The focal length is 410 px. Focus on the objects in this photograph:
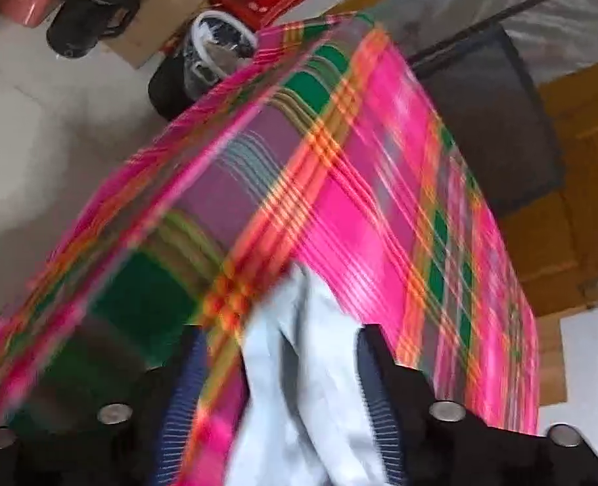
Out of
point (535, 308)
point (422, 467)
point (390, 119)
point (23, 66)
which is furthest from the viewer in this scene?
point (535, 308)

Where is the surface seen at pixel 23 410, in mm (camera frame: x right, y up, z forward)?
(-85, -54, 97)

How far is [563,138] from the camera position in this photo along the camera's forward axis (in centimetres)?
120.6

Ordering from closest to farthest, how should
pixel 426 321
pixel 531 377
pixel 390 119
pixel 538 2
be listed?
pixel 426 321 < pixel 390 119 < pixel 531 377 < pixel 538 2

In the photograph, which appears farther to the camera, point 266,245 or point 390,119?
point 390,119

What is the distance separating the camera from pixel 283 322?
0.178 meters

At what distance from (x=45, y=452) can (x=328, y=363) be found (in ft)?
0.420

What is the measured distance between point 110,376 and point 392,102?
1.283 feet

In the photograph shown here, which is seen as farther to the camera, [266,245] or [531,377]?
[531,377]

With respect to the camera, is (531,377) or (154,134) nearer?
(531,377)

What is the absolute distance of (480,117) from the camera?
2.585 feet

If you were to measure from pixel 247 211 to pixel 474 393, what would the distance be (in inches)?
12.67

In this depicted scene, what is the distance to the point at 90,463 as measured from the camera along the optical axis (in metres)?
0.062

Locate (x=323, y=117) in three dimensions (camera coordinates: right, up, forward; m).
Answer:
(0.018, 0.088, 0.275)

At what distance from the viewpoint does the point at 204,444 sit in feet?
0.456

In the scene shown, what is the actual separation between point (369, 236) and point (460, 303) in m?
0.183

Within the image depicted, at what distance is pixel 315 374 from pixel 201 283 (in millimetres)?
62

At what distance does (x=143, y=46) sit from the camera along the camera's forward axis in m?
0.944

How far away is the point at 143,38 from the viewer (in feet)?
3.021

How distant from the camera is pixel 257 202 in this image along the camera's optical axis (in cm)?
20.0

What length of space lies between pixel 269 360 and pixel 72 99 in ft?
3.101

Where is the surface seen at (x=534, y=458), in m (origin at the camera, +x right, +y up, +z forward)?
(0.048, -0.044, 0.064)

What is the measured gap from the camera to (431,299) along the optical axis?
0.338m
